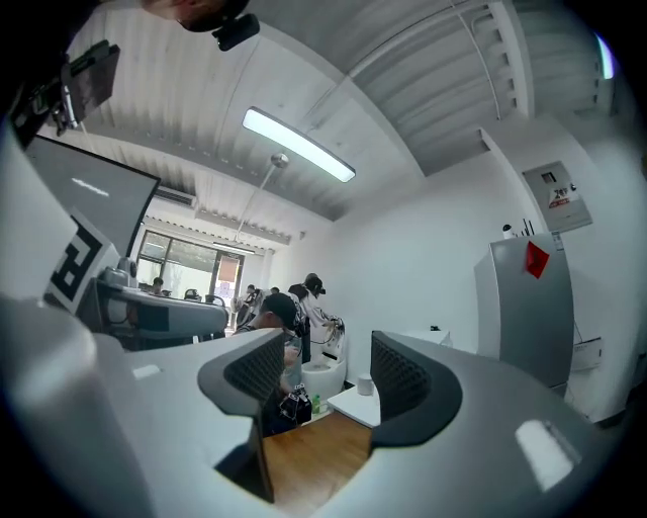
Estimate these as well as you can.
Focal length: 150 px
Operator: Estimate the camera's range to point x=329, y=194.
Robot: Approx. 227 cm
Operator: hey which is further back, point x=404, y=292 or point x=208, y=273
Robot: Point x=208, y=273
Operator: When you look at this picture and think about how far things are from the camera, which would you say is nearer, point x=304, y=272 or point x=221, y=259?
Robot: Point x=304, y=272
Operator: What's the z-distance of point x=252, y=135 from the camera?
Robot: Approx. 130 cm
Operator: Please tell me the depth of point x=346, y=160 as seen from the camera.
Robot: Approx. 164 cm
Operator: Based on this photo, what's the distance between point x=346, y=160 and point x=329, y=194?
Robot: Approx. 69 cm
